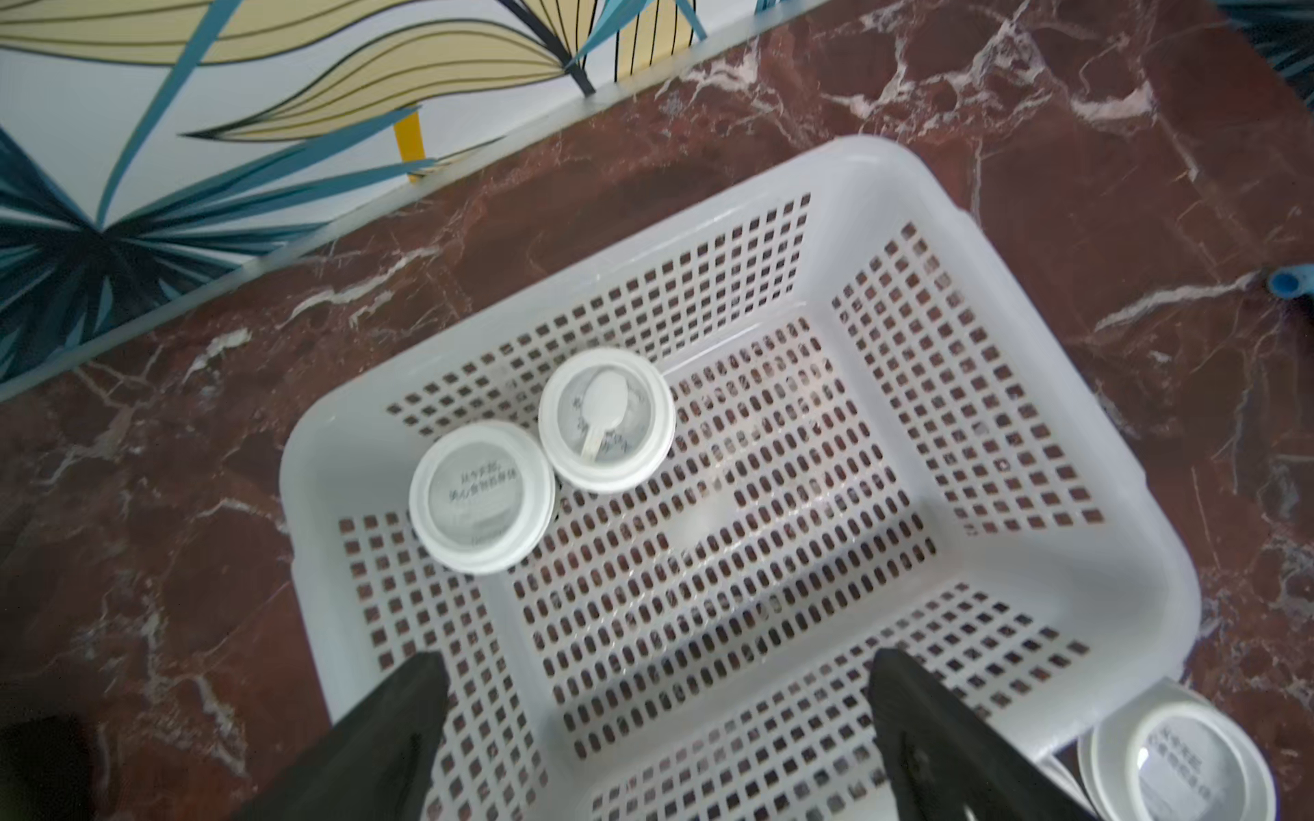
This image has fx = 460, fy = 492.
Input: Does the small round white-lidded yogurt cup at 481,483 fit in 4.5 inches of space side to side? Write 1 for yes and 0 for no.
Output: 1
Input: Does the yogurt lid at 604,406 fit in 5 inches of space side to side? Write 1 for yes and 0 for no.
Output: 1
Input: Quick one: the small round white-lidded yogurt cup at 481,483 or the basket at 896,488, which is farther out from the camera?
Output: It's the basket.
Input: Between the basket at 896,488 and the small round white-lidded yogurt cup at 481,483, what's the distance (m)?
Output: The distance is about 0.255 meters.
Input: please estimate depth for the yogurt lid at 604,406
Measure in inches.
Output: The depth is 9.5 inches.
